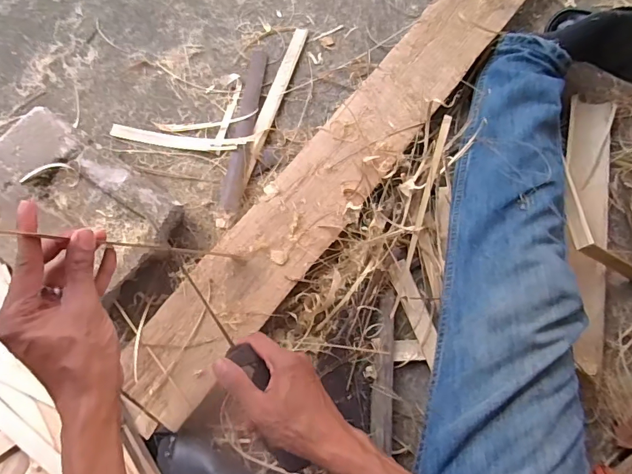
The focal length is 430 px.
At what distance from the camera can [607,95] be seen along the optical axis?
28.51 inches

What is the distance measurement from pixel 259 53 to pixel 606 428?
0.789 metres

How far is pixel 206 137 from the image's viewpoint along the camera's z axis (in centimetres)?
71.9

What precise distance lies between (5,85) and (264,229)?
55.0 cm

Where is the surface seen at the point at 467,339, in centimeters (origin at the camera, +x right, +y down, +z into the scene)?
(17.2, 11.5, 49.6)

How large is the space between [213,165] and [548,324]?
0.529 meters

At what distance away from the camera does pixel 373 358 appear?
0.619m

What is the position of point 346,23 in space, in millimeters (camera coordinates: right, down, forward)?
(57, -398, 768)

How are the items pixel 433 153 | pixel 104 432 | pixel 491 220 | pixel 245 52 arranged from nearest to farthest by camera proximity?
1. pixel 104 432
2. pixel 491 220
3. pixel 433 153
4. pixel 245 52

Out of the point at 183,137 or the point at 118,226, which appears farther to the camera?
the point at 183,137

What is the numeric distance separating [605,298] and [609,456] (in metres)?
0.208

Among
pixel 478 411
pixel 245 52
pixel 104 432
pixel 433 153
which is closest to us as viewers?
pixel 104 432

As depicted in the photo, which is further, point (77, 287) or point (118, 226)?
point (118, 226)

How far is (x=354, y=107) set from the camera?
67.0cm

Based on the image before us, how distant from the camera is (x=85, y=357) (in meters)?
0.320

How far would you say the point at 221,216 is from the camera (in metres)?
0.648

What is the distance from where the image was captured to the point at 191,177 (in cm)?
70.6

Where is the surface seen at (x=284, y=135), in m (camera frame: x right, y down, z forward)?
(-0.054, -0.175, 0.721)

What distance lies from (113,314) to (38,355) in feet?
1.082

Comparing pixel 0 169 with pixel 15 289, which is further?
pixel 0 169

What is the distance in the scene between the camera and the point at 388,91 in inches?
26.86

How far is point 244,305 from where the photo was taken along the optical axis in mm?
606
